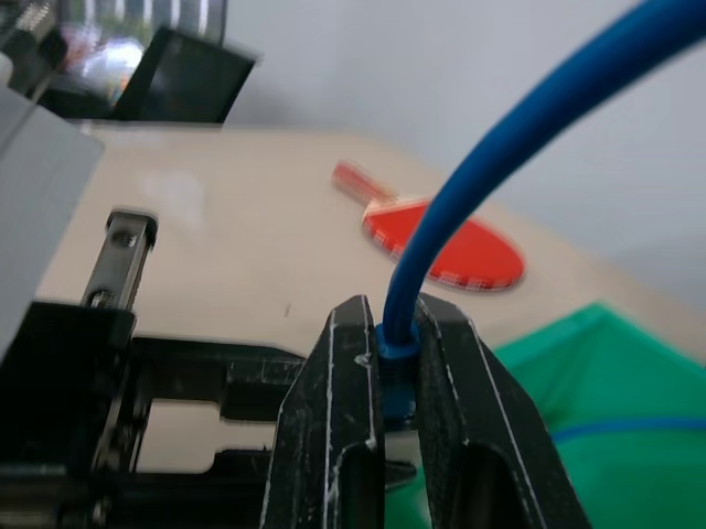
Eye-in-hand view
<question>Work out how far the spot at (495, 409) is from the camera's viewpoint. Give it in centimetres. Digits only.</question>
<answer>6.2</answer>
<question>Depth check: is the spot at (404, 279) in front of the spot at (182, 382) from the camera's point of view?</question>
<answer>Yes.</answer>
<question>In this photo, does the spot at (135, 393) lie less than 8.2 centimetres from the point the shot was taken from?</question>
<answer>No.</answer>
